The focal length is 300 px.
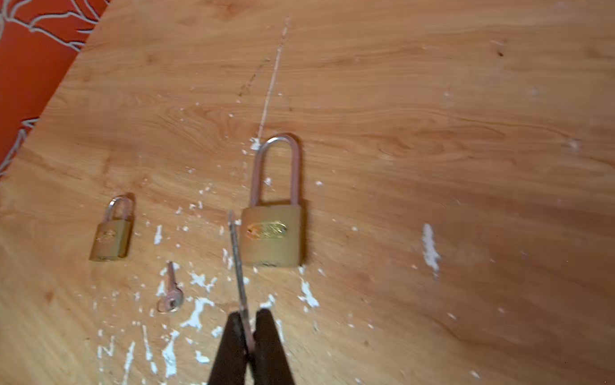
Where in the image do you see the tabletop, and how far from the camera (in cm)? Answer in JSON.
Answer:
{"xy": [435, 80], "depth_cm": 26.7}

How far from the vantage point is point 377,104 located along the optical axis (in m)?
0.28

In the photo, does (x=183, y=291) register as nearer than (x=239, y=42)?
Yes

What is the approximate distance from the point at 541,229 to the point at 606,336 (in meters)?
0.05

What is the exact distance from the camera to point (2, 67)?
1.599ft

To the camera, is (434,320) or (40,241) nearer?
(434,320)

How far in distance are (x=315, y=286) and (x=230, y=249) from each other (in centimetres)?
8.4

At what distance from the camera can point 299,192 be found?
27.4cm

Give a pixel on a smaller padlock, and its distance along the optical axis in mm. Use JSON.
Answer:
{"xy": [109, 238], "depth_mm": 311}

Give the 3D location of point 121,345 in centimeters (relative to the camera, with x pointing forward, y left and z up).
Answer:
(27.9, 17.9, -13.8)

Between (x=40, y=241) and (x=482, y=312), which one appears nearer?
(x=482, y=312)

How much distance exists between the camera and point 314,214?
263 mm

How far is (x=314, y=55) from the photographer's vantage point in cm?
32.3

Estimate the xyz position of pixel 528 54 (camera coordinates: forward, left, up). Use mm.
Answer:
(250, -161, 98)

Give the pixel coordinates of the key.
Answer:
(236, 262)

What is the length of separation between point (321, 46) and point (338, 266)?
217mm

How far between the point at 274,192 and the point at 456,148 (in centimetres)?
14.7

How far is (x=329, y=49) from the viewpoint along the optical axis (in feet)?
1.04

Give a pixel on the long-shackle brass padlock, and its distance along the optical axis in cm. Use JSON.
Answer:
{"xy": [273, 236], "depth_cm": 25.0}

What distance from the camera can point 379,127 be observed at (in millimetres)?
270

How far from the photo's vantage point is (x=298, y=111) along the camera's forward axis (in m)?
0.30
